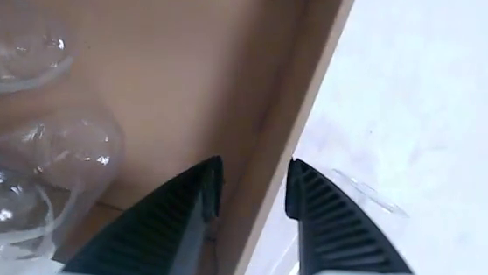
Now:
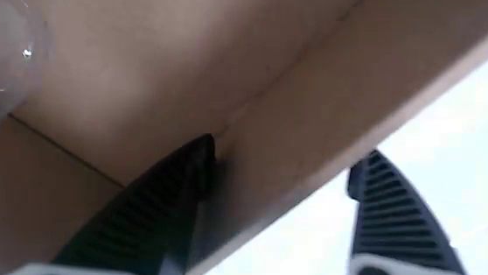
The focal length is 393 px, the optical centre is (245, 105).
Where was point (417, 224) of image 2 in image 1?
on the gripper
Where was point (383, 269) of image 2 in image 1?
on the gripper
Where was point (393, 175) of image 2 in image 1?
on the gripper
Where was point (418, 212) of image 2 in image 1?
on the gripper
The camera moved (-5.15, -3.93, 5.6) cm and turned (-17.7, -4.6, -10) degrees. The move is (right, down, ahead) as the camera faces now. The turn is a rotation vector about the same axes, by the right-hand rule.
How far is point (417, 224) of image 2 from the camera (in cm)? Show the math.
Same point in image 1: it moves with the camera, so can't triangulate
Depth by eye ≈ 8.8 cm
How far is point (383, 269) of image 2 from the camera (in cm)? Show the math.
Same point in image 1: it moves with the camera, so can't triangulate
Depth by eye ≈ 7.8 cm
